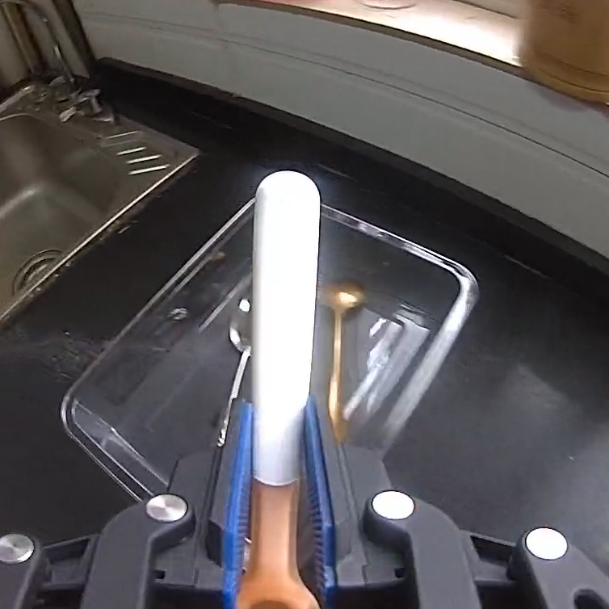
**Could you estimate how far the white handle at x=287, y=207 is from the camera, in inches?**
5.4 inches.

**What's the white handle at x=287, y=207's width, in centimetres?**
1.6 centimetres.

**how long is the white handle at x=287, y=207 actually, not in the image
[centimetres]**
8.7 centimetres.

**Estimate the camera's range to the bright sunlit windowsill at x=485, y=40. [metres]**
0.320 metres.

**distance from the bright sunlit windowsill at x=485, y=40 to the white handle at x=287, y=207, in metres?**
0.293 metres.

